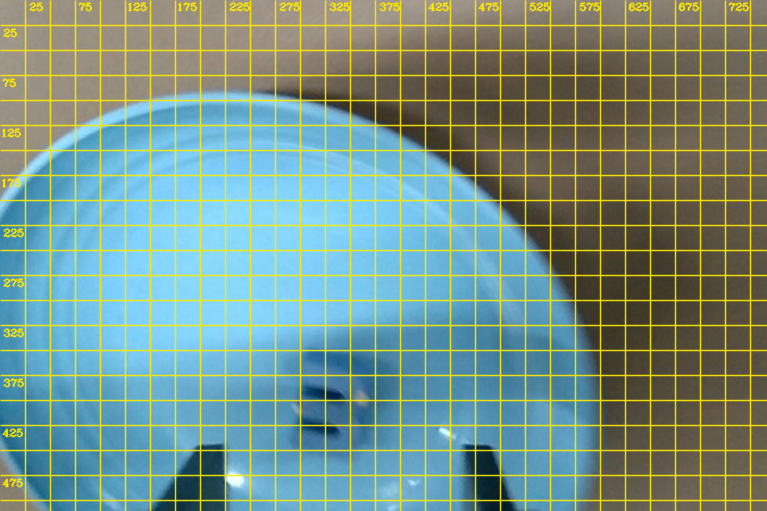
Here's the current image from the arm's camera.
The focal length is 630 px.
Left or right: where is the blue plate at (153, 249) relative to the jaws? Left
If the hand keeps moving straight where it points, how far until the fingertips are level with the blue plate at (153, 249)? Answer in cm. Roughly 3.9 centimetres
